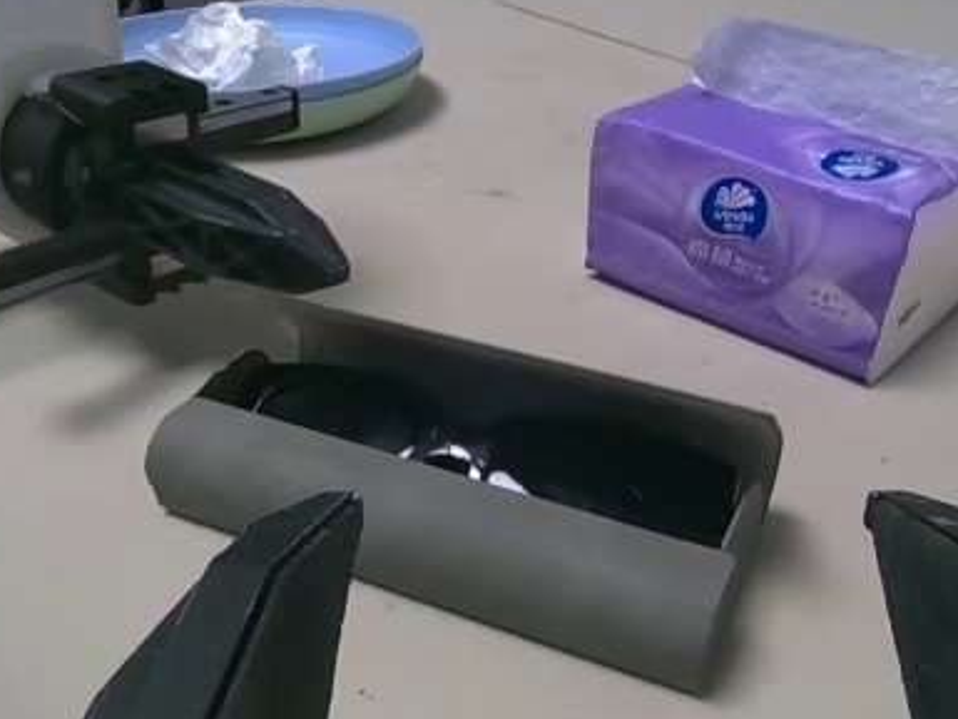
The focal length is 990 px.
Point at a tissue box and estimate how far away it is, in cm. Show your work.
Pixel: (817, 240)
Opposite edges: (772, 344), (809, 120)
Size in pixels = √((809 - 772)² + (344 - 120)²) = 227 px
Real size ≈ 7.7 cm
Depth = focal length · real size / size in pixels = 990 · 7.7 / 227 = 33.6 cm
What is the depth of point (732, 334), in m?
0.353
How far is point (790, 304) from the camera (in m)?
0.327
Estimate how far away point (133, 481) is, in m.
0.283
